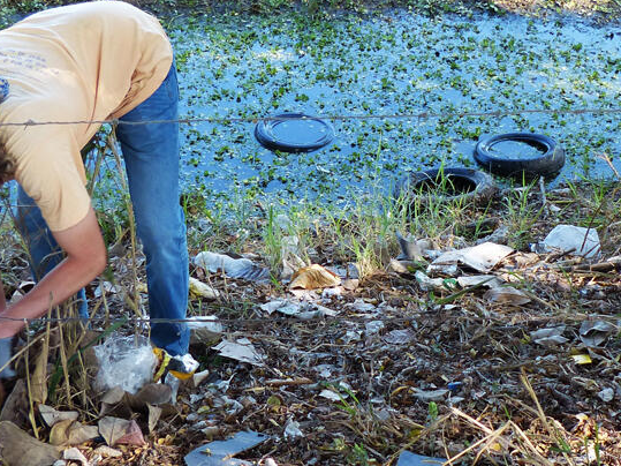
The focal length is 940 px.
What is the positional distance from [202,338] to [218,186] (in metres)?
1.68

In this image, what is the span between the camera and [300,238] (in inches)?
146

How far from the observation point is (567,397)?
8.15 ft

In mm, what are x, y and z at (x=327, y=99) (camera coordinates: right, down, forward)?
(97, -719, 5106)

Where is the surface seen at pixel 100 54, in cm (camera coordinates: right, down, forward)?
(-51, -43, 232)

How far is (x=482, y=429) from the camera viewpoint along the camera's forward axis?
7.70 ft

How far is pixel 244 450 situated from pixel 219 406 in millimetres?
214

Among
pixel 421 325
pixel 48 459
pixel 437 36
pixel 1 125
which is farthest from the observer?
pixel 437 36

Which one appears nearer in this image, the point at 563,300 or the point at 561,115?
the point at 563,300

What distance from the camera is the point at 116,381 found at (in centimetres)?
254

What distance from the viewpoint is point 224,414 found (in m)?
2.56

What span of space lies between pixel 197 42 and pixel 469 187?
7.53ft

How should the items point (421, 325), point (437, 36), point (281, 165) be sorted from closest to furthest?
point (421, 325) < point (281, 165) < point (437, 36)

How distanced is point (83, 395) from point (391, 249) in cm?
149

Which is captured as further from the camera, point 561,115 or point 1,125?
point 561,115

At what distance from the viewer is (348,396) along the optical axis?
2614 mm

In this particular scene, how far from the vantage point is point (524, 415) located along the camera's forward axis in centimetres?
242

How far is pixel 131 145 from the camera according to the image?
245 centimetres

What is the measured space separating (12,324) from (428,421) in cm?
107

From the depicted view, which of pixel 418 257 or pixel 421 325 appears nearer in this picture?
pixel 421 325

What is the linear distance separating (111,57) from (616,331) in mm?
1610

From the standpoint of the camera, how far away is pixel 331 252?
3692mm

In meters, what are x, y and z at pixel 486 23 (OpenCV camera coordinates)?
(1.15, -1.36, 6.10)
